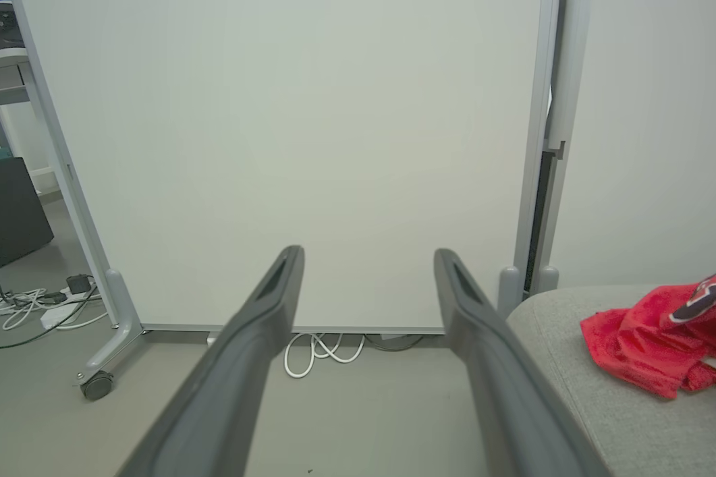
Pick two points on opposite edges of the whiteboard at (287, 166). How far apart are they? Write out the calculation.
Real span ≈ 95.2 cm
Edges: (75, 166), (524, 166)
Span in the image = 524 - 75 = 449 px
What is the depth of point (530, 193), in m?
0.65
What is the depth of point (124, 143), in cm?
68.0
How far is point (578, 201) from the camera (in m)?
0.64
